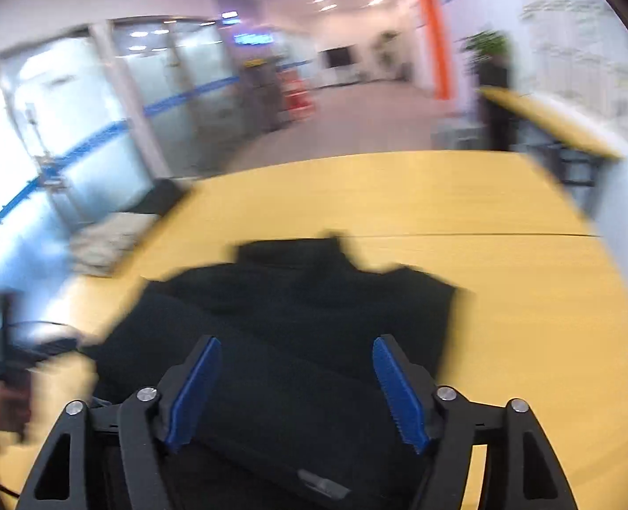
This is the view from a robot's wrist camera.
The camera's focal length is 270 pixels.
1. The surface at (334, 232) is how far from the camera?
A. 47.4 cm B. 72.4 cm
A. 47.4 cm
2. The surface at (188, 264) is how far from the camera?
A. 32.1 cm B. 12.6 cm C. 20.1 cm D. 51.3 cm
D. 51.3 cm
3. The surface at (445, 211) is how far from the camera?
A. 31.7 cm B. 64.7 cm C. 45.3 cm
C. 45.3 cm
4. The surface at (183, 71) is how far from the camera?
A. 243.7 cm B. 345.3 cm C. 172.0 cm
A. 243.7 cm
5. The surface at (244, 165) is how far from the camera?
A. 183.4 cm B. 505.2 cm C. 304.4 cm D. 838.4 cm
C. 304.4 cm
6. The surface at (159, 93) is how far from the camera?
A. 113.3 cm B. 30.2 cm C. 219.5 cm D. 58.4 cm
C. 219.5 cm
